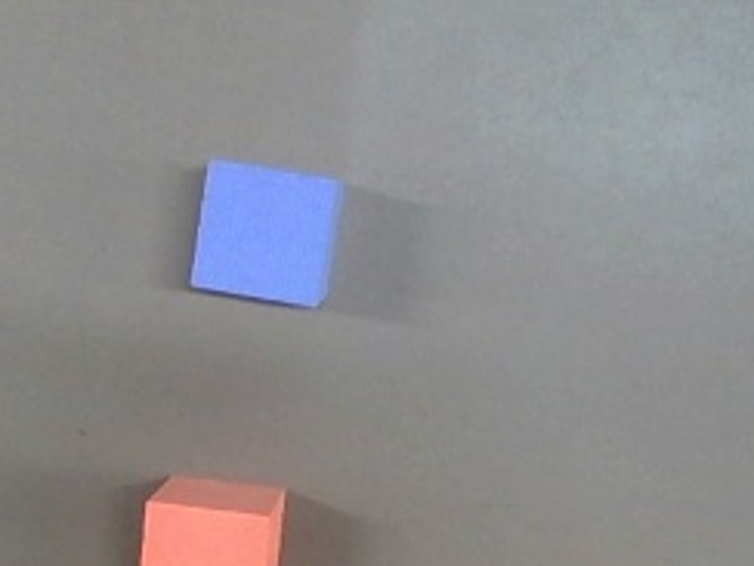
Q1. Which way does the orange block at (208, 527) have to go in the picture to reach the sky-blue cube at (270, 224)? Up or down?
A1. Up.

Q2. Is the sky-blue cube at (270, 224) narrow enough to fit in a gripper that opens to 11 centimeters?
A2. Yep.

